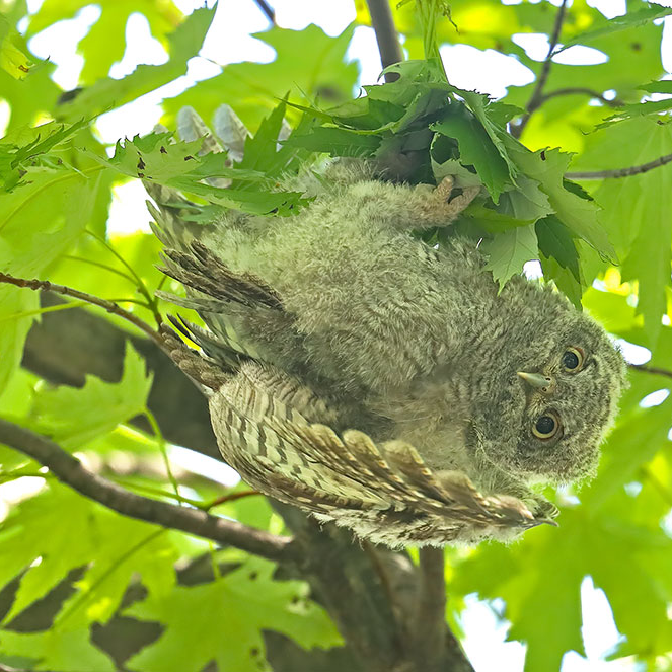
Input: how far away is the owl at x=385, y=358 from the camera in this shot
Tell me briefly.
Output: The depth is 391 mm.
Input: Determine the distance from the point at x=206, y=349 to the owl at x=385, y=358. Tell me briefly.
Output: Roughly 63 mm in a straight line.
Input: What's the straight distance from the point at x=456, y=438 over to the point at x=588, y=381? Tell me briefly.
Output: Somewhere around 48 mm.
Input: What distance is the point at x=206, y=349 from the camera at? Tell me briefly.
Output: The depth is 411 mm.
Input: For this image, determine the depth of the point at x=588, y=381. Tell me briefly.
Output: Around 407 mm.
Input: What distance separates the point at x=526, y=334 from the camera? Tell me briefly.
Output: 405 mm or so.
